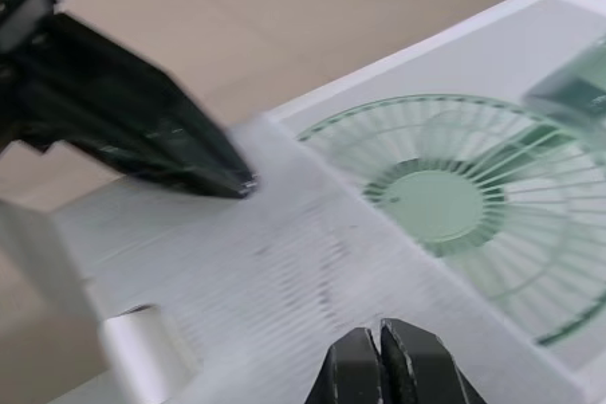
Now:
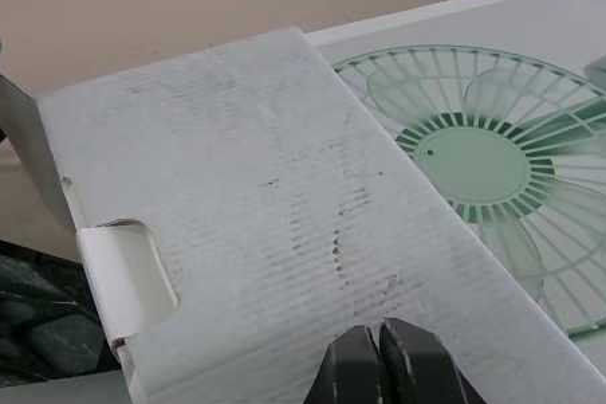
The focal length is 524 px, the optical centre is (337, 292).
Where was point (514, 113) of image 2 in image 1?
[464, 151]
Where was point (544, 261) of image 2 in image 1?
[506, 280]
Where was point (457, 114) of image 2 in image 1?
[414, 161]
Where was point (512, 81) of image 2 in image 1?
[459, 121]
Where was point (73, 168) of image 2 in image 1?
[90, 269]
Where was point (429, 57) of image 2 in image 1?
[383, 111]
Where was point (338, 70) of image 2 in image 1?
[304, 139]
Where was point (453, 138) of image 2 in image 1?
[413, 183]
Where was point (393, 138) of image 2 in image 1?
[361, 193]
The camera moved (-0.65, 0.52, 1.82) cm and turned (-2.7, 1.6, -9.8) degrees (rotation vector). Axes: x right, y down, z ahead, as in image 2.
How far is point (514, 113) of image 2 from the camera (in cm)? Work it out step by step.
Match in image 1: (464, 151)
Lens distortion: small
Corrected for the turn = (464, 151) rotated by (2.7, -1.6, 9.8) degrees = (475, 148)
Disparity in x = 475 - 514 = -39 px
Pixels from centre = 475 - 337 = 138 px
Depth = (focal length * move right - pixels from centre * move ahead) / disparity = (524 * (-0.65) - 138 * 1.82) / (-39) = (-340.6 - 251.16) / (-39) = -591.76 / (-39) = 15.2 cm
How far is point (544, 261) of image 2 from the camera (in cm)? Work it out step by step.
Match in image 1: (506, 280)
Lens distortion: small
Corrected for the turn = (506, 280) rotated by (2.7, -1.6, 9.8) degrees = (492, 283)
Disparity in x = 492 - 544 = -52 px
Pixels from centre = 492 - 337 = 155 px
Depth = (focal length * move right - pixels from centre * move ahead) / disparity = (524 * (-0.65) - 155 * 1.82) / (-52) = (-340.6 - 282.1) / (-52) = -622.7 / (-52) = 12.0 cm
